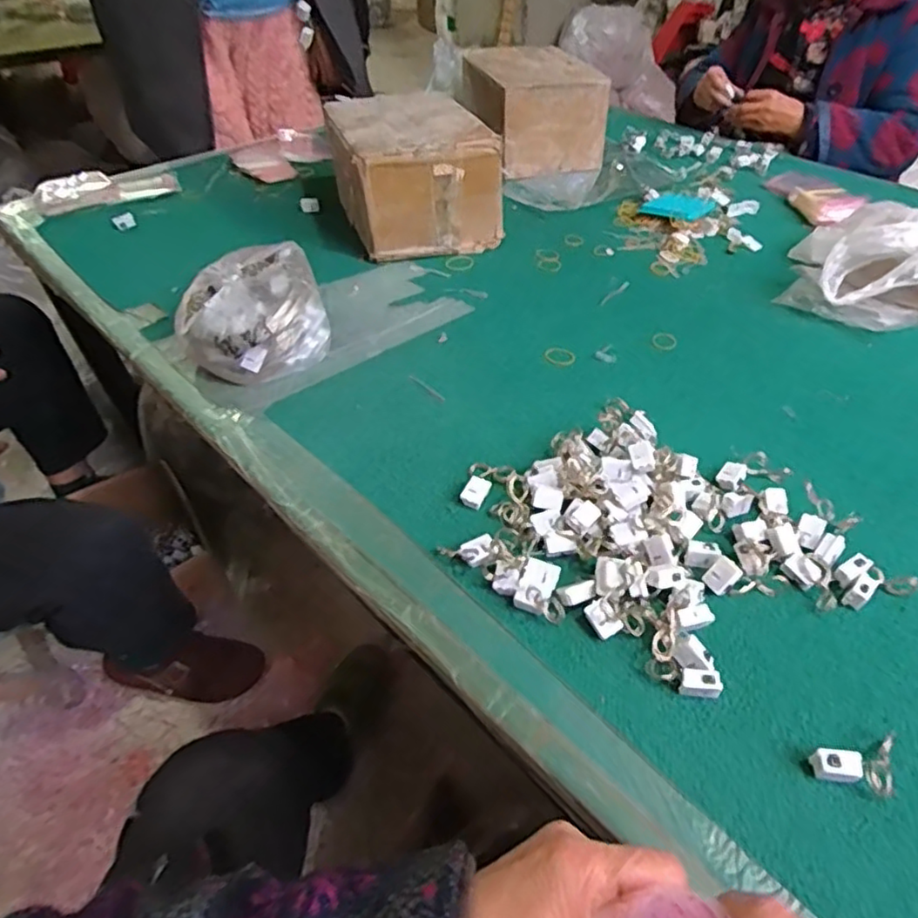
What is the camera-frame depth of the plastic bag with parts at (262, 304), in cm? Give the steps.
Edges: (175, 335), (318, 285)
True span across the line of sight ≈ 17.1 cm
Span in the image = √((318 - 175)² + (335 - 285)²) = 151 px
Focal length ≈ 630 px
Depth = focal length · true span / span in the image = 630 · 17.1 / 151 = 71.3 cm
